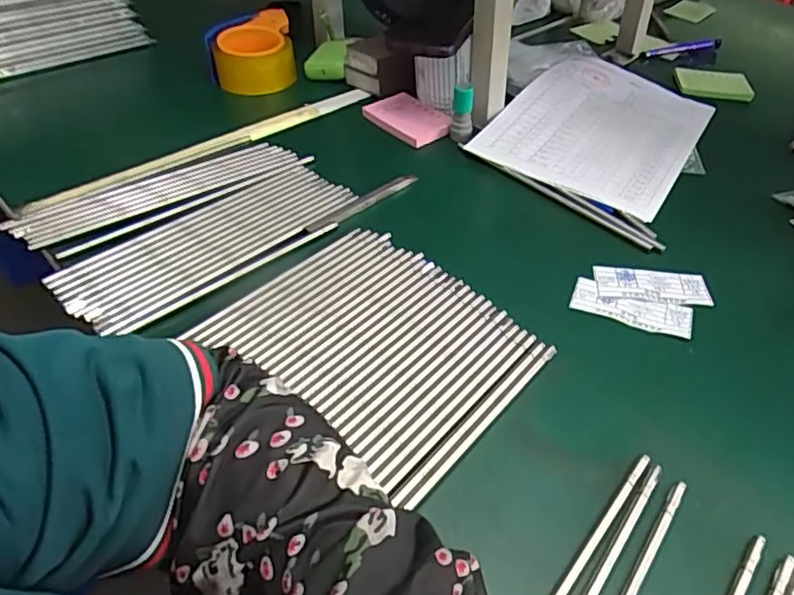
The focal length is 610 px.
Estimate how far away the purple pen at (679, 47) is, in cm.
94.1
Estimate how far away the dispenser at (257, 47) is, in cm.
79.9
